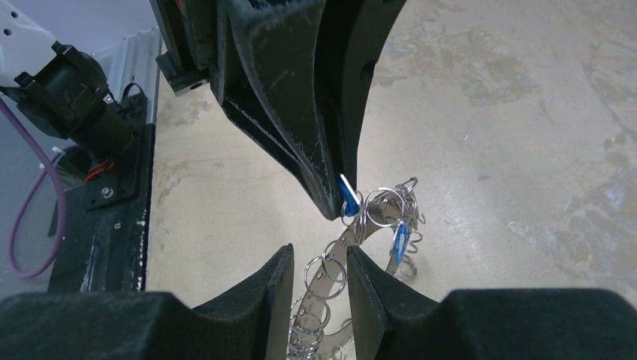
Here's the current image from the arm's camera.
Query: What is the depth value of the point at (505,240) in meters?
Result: 0.29 m
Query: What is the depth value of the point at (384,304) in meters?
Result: 0.07 m
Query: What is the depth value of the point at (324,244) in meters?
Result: 0.33 m
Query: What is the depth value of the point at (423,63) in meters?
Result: 0.43 m
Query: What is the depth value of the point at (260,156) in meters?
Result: 0.40 m
